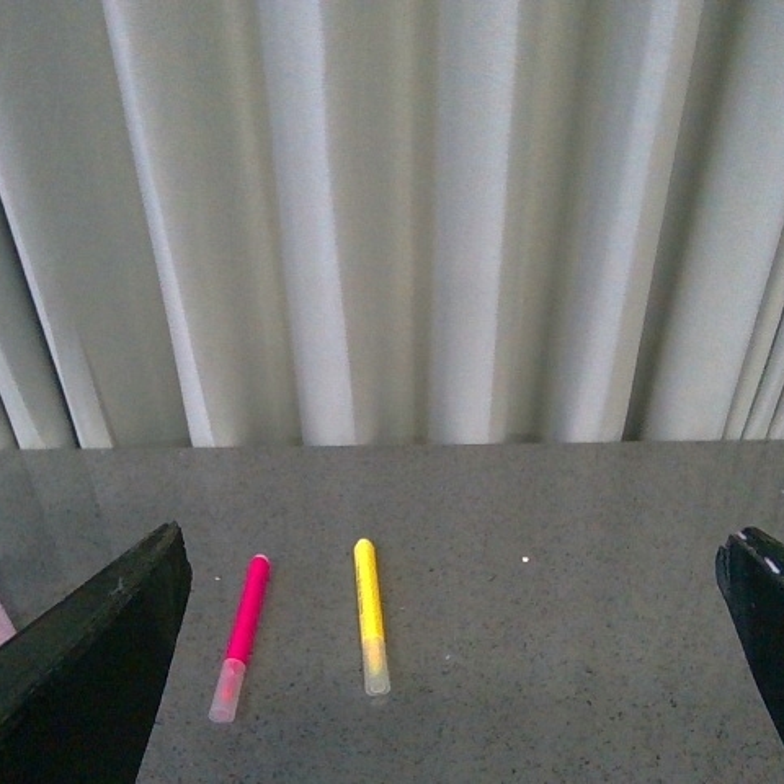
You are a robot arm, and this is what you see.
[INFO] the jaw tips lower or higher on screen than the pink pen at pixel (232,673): higher
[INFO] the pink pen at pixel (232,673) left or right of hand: left
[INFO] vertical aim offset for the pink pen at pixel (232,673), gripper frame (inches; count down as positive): 11.4
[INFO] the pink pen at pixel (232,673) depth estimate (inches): 16.3
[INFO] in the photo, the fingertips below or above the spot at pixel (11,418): below
